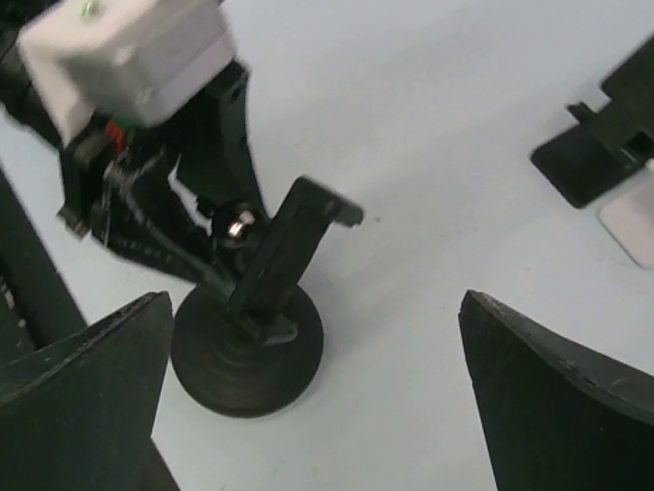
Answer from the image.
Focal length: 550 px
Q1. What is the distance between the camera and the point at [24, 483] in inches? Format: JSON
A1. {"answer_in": 2.9}

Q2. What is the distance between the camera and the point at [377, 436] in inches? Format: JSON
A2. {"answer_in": 16.1}

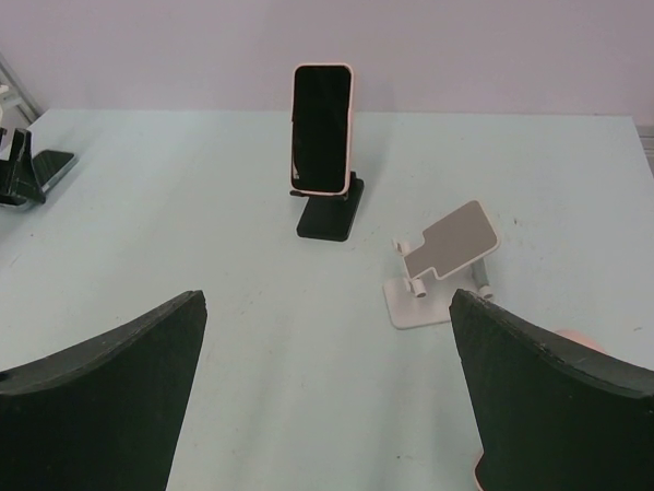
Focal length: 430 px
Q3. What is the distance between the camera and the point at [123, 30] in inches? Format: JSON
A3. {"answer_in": 28.4}

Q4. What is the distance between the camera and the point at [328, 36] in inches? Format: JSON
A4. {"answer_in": 25.5}

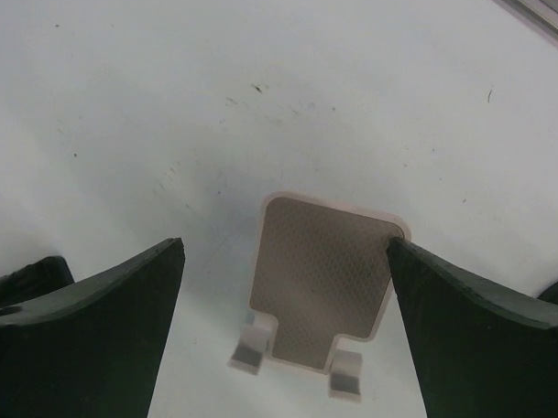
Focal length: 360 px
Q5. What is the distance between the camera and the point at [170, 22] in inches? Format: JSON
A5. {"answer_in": 11.7}

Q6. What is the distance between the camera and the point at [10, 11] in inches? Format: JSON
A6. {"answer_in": 12.3}

